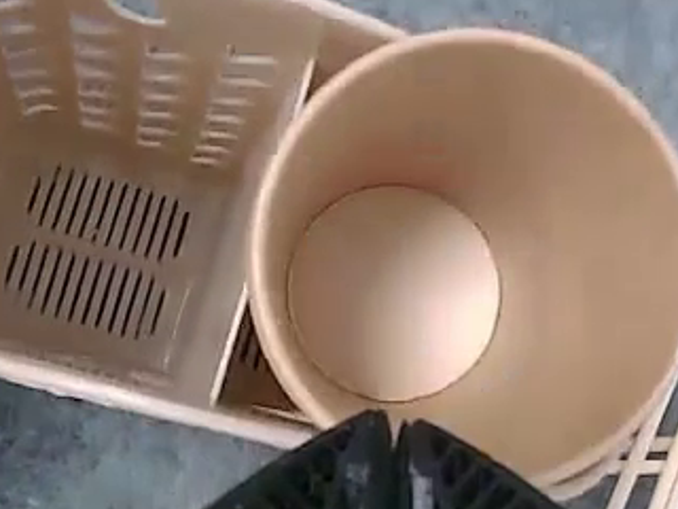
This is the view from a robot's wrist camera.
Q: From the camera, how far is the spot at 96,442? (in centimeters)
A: 30.9 centimeters
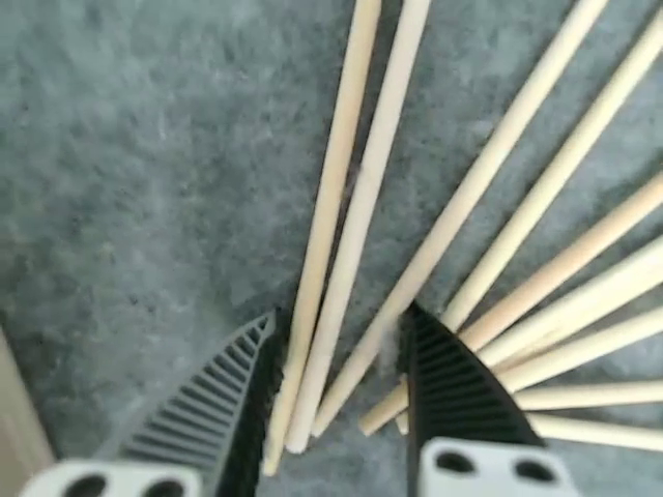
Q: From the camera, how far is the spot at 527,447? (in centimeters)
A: 7.3 centimeters
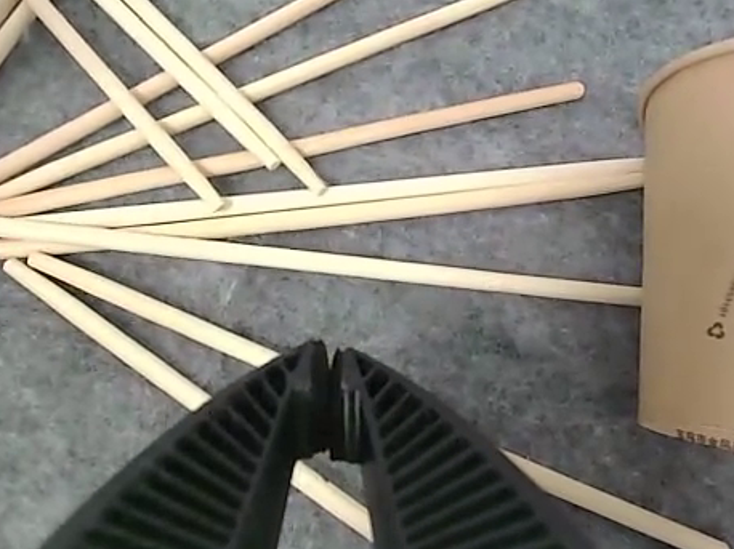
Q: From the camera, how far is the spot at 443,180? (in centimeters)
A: 20.3 centimeters
